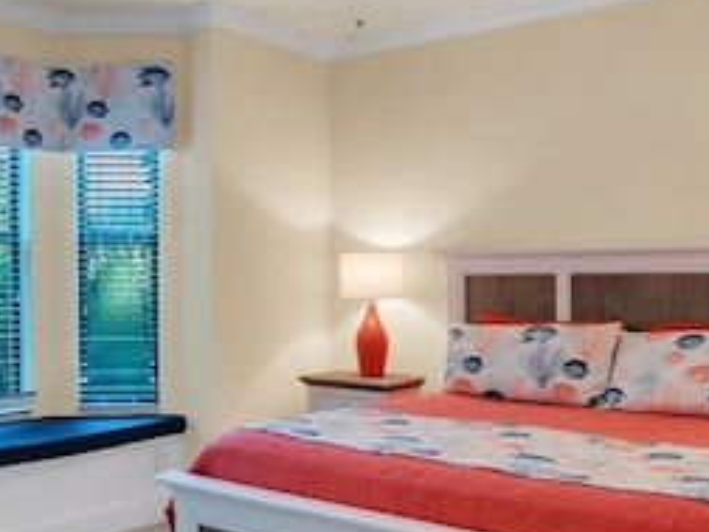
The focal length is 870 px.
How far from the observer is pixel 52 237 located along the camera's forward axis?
4380 millimetres

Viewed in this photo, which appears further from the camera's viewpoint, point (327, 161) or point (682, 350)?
point (327, 161)

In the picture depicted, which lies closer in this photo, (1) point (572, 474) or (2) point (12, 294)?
(1) point (572, 474)

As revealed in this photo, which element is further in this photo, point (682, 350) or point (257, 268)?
point (257, 268)

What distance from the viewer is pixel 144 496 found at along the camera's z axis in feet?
14.1

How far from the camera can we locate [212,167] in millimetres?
4465

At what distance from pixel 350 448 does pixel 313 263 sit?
2406mm

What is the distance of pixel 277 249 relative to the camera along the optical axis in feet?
16.1

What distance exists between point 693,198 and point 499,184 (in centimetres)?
93

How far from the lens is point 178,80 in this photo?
451 cm

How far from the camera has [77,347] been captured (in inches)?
174

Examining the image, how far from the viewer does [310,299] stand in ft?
17.1

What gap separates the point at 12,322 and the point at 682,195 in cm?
328

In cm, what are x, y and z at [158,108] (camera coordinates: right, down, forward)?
(-103, -82, 439)

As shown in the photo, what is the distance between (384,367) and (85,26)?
8.07 ft

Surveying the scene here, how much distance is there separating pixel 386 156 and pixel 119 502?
2.45m

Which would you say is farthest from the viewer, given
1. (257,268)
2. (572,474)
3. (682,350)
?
(257,268)

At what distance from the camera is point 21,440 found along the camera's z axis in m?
3.72

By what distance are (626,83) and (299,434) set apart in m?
2.50

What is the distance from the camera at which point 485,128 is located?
485 cm

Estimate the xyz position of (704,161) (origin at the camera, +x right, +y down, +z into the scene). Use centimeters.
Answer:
(154, -47, 428)

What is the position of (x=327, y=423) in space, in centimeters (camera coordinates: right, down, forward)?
(-12, 60, 332)

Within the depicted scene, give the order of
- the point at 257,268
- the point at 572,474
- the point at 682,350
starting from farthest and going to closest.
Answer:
the point at 257,268 > the point at 682,350 > the point at 572,474
